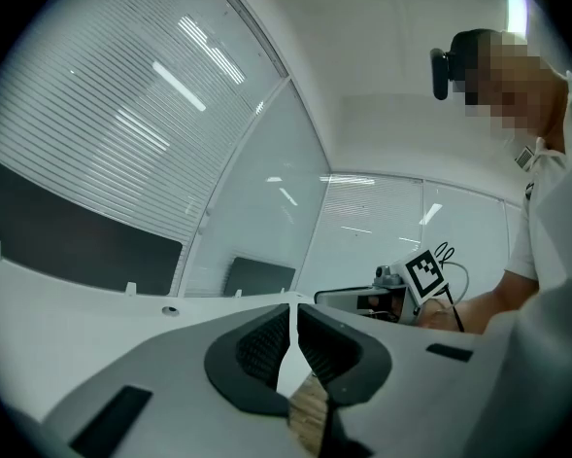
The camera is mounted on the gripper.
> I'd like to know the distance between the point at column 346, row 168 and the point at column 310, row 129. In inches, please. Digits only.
30.4
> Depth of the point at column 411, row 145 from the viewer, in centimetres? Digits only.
145.6
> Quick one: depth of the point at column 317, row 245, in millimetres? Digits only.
1654
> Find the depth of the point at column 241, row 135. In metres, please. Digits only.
0.710
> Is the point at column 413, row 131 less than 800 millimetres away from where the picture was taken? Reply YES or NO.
NO
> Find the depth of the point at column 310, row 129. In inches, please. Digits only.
50.2
